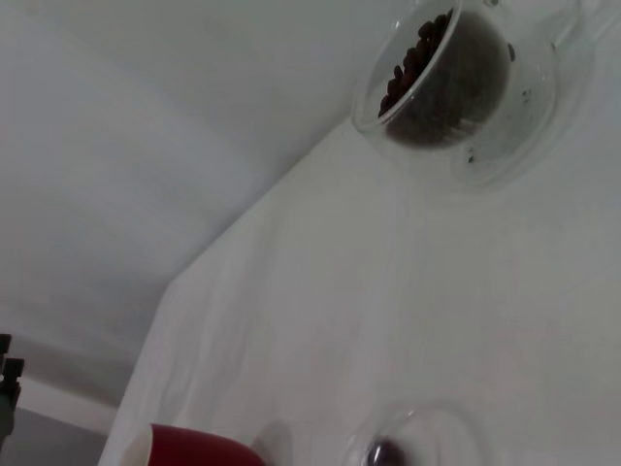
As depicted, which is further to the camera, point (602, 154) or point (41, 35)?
point (41, 35)

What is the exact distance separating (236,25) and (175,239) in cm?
41.1

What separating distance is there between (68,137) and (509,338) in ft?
2.056

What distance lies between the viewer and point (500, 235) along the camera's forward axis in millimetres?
292

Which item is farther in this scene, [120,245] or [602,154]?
[120,245]

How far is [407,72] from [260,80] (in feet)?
0.929

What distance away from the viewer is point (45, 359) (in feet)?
4.780

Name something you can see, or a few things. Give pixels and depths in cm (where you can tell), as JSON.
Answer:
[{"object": "glass", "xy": [505, 116]}, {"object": "saucer", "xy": [427, 431], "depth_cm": 27.4}, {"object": "red cup", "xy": [195, 449], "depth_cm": 35.7}]

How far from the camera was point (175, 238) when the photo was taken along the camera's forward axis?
868 millimetres

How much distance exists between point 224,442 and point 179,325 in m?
0.420

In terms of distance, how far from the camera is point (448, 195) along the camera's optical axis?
0.349 metres

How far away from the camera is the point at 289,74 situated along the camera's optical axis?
0.569 meters

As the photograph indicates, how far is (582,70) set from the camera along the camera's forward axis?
29.5cm

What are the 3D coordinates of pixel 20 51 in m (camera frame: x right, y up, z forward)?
(-0.309, 0.191, 0.618)

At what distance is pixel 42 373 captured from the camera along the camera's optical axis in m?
1.554

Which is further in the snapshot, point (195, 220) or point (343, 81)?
point (195, 220)

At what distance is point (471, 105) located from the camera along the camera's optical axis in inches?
11.30

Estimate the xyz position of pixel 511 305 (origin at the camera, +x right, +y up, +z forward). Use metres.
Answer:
(0.087, -0.031, 0.263)
